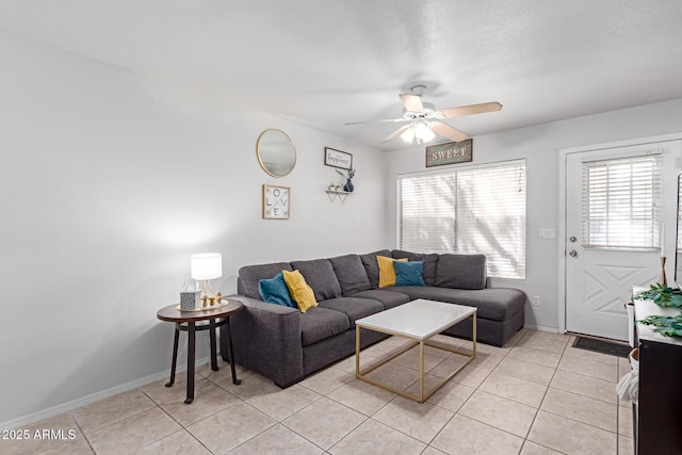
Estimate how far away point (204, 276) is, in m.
2.646
